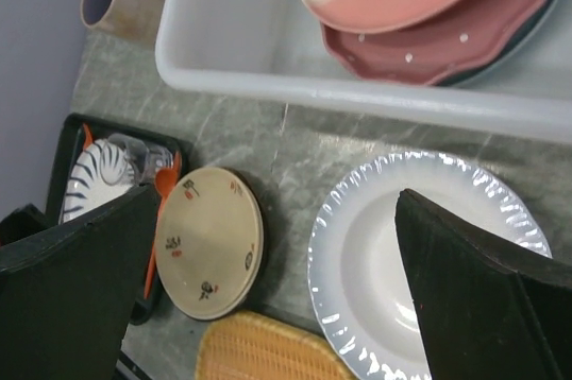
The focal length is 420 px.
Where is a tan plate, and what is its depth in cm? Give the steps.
Position in the image: (209, 227)
Edge pixels: (209, 167), (209, 318)
Size in the image = 318 − 167 = 151 px
Real size ≈ 15.5 cm
Depth = focal length × real size / size in the image = 420 × 15.5 / 151 = 43.1 cm
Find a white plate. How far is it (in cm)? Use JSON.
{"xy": [360, 297], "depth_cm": 34.1}
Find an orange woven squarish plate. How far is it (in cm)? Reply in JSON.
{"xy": [256, 360], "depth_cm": 40.6}
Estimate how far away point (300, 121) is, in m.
0.43
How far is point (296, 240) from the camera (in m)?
0.41
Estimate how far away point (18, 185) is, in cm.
74.0
